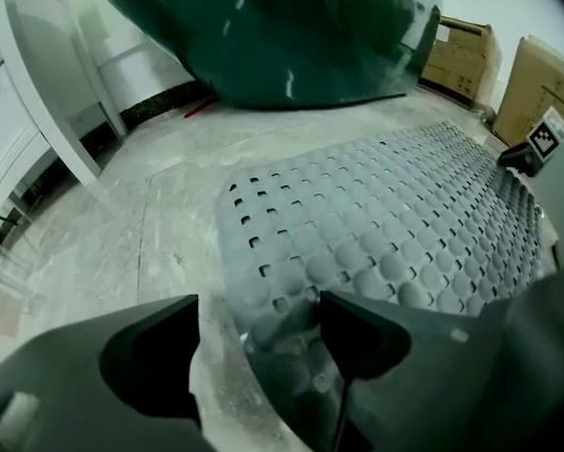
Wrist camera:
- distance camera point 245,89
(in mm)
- Roughly 280 millimetres from the viewpoint.
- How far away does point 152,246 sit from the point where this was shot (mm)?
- It's about 143 millimetres away.
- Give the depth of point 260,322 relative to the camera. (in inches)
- Point 260,322 sits about 4.2 inches away.
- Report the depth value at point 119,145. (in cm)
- Maybe 37.0 centimetres.
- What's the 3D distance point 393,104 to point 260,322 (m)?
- Roughly 0.632 metres in a straight line.
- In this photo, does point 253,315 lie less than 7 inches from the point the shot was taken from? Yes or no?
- Yes
